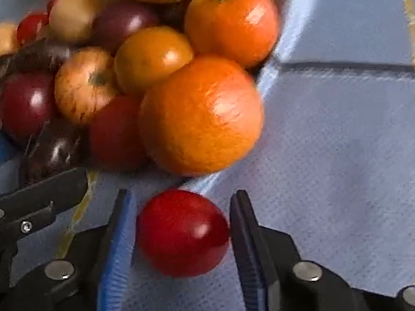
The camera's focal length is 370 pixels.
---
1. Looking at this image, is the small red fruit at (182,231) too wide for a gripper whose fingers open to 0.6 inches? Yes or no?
Yes.
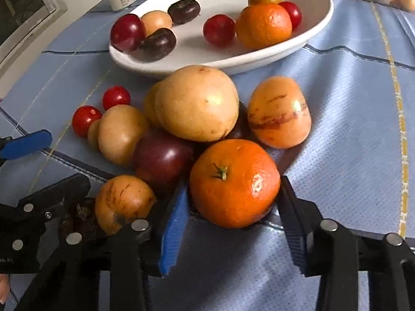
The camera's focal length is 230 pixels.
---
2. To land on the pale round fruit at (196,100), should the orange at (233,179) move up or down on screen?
up
